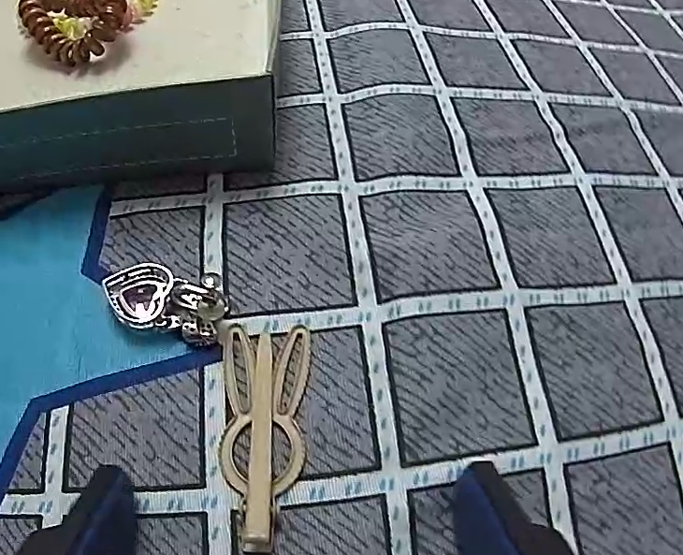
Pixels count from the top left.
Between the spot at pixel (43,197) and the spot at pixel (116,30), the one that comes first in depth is the spot at pixel (43,197).
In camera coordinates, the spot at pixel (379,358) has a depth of 139 millimeters.
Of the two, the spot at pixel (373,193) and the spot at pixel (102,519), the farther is the spot at pixel (373,193).
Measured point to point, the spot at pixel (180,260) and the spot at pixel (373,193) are 59 millimeters apart.
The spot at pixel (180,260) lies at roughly 152 millimeters from the camera.
